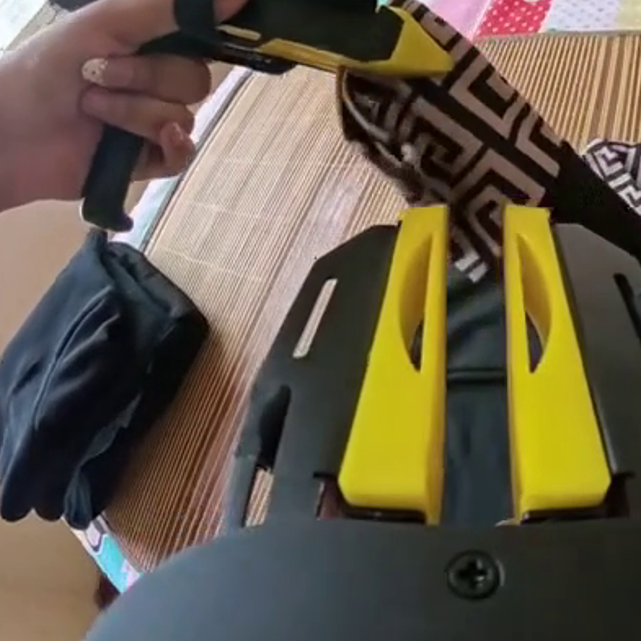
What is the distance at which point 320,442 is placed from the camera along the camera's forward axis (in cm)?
7.4

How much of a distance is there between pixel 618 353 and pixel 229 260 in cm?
61.1

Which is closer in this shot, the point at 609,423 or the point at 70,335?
the point at 609,423

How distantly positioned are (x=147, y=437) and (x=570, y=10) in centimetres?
81.1

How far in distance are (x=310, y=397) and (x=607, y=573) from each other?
0.053 meters

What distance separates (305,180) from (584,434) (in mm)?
591

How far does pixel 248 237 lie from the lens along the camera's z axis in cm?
63.9

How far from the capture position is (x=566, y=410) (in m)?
0.066

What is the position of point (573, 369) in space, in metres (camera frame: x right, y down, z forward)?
(0.042, 0.010, 0.070)

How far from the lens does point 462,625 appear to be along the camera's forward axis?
0.150ft

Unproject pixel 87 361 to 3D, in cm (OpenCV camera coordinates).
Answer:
(-26.3, 5.3, 50.6)

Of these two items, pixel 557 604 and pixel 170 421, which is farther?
pixel 170 421

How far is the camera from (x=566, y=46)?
431 millimetres

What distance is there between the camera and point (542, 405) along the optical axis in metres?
0.068

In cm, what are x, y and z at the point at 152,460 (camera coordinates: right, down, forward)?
(-22.7, 18.5, 60.3)

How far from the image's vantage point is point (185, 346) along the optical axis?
1.902 ft

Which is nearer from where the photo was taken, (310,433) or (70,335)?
(310,433)

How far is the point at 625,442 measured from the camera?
59mm

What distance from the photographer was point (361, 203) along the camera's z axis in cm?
53.8

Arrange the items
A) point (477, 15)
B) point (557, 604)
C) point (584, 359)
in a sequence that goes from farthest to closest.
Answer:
point (477, 15) > point (584, 359) > point (557, 604)

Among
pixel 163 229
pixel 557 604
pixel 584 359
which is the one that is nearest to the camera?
pixel 557 604

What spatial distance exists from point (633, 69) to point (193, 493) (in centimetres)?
70.7

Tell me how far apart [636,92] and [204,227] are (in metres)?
0.625
